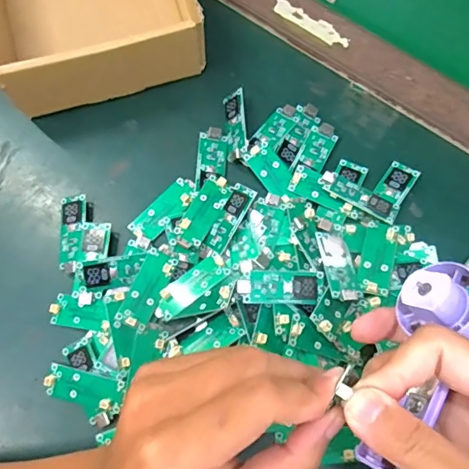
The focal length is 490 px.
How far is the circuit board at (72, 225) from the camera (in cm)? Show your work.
Opposite edges: (74, 195), (71, 261)
Physical span ≈ 4.2 cm
Apparent span = √((74 - 71)² + (261 - 195)²) = 66 px
Depth = focal length × physical span / apparent span = 490 × 4.2 / 66 = 31.2 cm
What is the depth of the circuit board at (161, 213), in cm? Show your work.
Opposite edges: (135, 241), (195, 185)
Physical span ≈ 5.3 cm
Apparent span = √((195 - 135)² + (241 - 185)²) = 82 px
Depth = focal length × physical span / apparent span = 490 × 5.3 / 82 = 31.7 cm
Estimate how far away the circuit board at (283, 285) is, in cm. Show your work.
Opposite edges: (236, 287), (319, 288)
Physical span ≈ 4.8 cm
Apparent span = √((319 - 236)² + (288 - 287)²) = 83 px
Depth = focal length × physical span / apparent span = 490 × 4.8 / 83 = 28.3 cm
